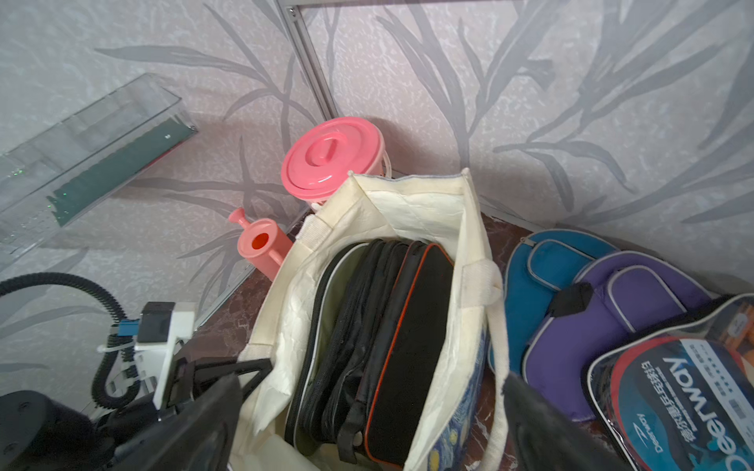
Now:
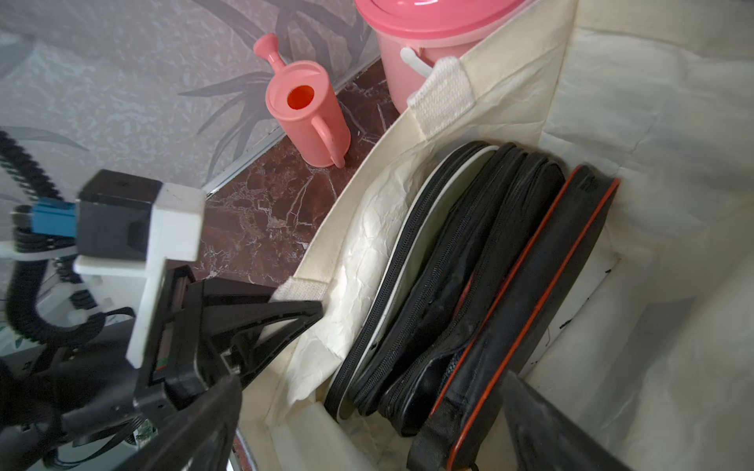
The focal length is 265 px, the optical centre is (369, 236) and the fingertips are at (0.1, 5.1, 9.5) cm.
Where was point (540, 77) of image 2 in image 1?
[364, 209]
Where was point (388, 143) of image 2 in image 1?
[292, 258]
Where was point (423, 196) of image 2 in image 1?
[322, 279]
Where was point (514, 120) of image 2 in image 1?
[370, 228]
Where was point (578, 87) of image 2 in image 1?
[383, 209]
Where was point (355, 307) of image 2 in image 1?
[293, 357]
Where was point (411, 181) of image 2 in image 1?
[318, 274]
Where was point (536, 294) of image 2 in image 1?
[396, 317]
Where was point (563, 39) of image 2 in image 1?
[361, 195]
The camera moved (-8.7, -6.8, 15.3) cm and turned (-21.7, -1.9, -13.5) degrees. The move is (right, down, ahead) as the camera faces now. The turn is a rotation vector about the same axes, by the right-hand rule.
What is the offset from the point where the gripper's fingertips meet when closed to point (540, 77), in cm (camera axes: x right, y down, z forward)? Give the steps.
Same point in image 1: (364, 209)
Lens distortion: small
Corrected for the turn = (364, 209) rotated by (21.7, 1.9, 13.5) degrees = (393, 100)
Shift in x = 393 − 540 = -147 px
Pixels from centre = 393 − 369 = 24 px
Depth = (focal length × move right − pixels from centre × move ahead) / shift = (265 × (-8.7) − 24 × 15.3) / (-147) = (-2305.5 − 367.2) / (-147) = -2672.7 / (-147) = 18.2 cm
Right of the camera ≈ 11.8 cm
Down from the camera ≈ -10.3 cm
Offset = (right, down, depth) − fingertips = (11.8, -10.3, 18.2) − (0.1, 5.1, 9.5) = (11.7, -15.4, 8.7) cm
Between the fingers? no
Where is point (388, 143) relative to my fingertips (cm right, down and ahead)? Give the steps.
Same point in image 1: (292, 258)
Lens distortion: small
Corrected for the turn = (292, 258) rotated by (21.7, 1.9, 13.5) degrees = (307, 137)
Shift in x = 307 − 388 = -81 px
Pixels from centre = 307 − 369 = -62 px
Depth = (focal length × move right − pixels from centre × move ahead) / shift = (265 × (-8.7) − (-62) × 15.3) / (-81) = (-2305.5 − (-948.6)) / (-81) = -1356.9 / (-81) = 16.8 cm
Right of the camera ≈ 1.3 cm
Down from the camera ≈ -5.5 cm
Offset = (right, down, depth) − fingertips = (1.3, -5.5, 16.8) − (0.1, 5.1, 9.5) = (1.2, -10.6, 7.3) cm
Between the fingers? no
